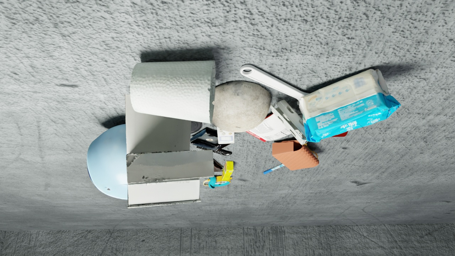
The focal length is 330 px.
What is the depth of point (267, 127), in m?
0.946
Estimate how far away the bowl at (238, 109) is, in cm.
83.1
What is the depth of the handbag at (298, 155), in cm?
113.8
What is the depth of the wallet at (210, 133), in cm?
105.5
